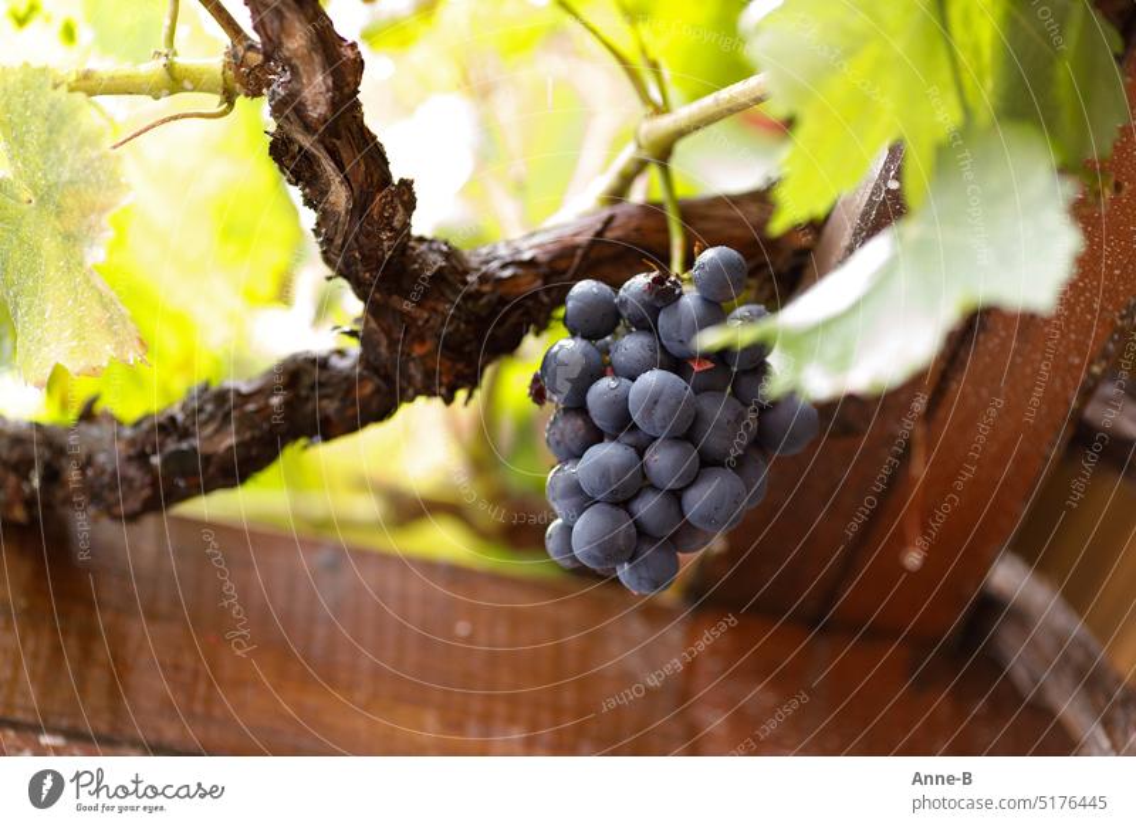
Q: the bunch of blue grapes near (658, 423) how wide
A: approximately 2.6 in
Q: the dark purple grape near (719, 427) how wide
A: approximately 0.6 in
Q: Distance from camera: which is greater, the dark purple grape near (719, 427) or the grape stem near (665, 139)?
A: the grape stem
